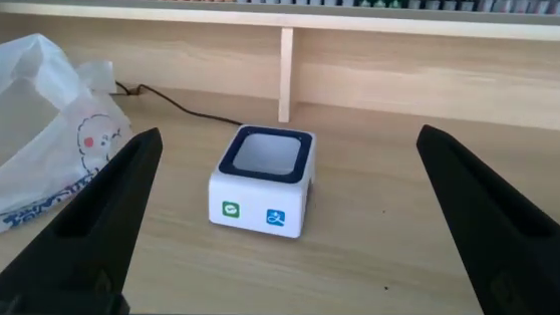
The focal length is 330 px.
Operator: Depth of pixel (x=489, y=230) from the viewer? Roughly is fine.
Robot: 8 centimeters.
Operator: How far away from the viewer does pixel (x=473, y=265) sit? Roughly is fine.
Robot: 9 centimeters.
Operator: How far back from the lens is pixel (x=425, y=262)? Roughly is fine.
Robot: 31 centimeters.
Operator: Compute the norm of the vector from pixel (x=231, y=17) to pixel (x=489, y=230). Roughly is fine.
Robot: 47 centimeters.
